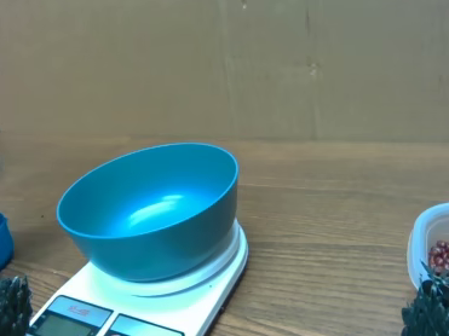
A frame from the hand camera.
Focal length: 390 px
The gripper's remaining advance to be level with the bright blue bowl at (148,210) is 30 centimeters.
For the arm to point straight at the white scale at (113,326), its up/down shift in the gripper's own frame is 19 centimeters down.
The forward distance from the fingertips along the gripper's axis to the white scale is 16 centimeters.
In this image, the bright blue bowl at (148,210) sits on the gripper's left.
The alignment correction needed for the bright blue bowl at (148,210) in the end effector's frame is 9 centimeters to the left and 16 centimeters down.
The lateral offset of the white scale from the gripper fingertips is 9 centimeters to the left.
